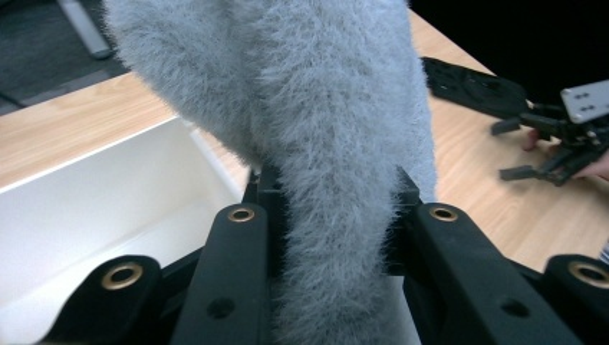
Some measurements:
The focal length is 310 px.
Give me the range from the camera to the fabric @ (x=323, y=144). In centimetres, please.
~7.9cm.
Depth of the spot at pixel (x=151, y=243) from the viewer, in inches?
~12.5in.
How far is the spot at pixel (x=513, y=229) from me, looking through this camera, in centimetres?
~41.9cm.
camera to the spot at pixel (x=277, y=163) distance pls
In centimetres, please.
~8.8cm.
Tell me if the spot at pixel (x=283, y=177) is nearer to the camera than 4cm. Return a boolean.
False
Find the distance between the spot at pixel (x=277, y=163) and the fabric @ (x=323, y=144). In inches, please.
~0.6in.
